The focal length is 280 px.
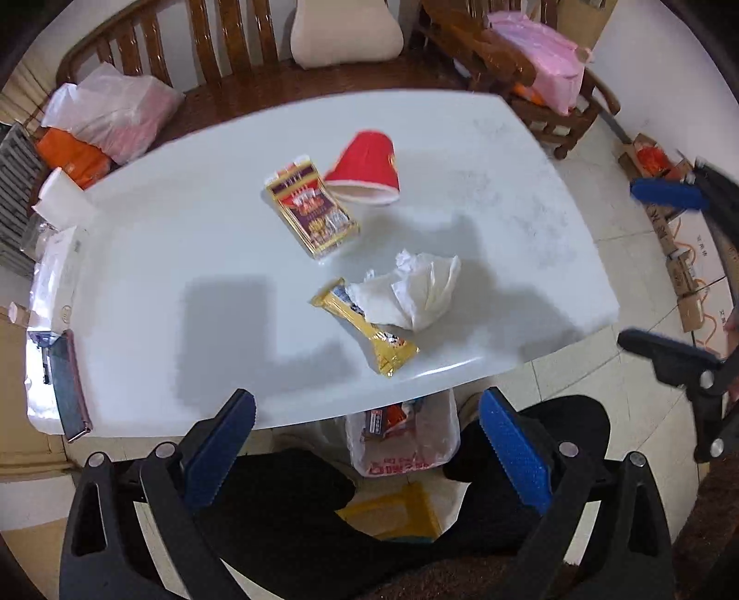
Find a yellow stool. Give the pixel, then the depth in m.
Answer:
(393,513), 0.581 m

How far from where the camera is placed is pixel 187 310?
11.07 inches

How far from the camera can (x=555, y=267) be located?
1.021 ft

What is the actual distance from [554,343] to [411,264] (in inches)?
7.93

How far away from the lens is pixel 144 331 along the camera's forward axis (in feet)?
0.891

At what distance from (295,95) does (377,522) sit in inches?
48.13

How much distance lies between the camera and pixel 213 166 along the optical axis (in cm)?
33.9

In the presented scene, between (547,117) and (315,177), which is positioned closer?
(315,177)

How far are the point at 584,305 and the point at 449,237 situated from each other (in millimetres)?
214

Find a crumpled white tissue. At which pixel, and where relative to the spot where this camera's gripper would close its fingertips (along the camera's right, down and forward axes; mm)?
[416, 291], offset (48, -54, 137)

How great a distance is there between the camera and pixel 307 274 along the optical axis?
297mm

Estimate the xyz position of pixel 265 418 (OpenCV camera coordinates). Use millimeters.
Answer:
(-102, 108, 260)

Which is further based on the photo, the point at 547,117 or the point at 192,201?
the point at 547,117

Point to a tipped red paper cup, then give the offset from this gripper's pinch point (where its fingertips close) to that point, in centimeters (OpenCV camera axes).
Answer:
(367, 169), offset (0.2, -18.9, 15.0)

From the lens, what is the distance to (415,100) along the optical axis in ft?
1.272

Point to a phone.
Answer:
(67, 383)

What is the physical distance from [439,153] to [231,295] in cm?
33.4

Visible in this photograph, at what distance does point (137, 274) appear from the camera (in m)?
0.290

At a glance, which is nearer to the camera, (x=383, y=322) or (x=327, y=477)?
(x=383, y=322)

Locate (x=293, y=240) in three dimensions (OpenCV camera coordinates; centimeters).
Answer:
(-8.3, -8.1, 30.7)

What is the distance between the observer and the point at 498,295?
0.977ft

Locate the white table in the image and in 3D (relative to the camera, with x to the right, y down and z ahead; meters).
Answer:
(185,259), at (-0.225, -0.065, 0.298)

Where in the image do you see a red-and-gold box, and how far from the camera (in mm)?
(312,210), 297 mm
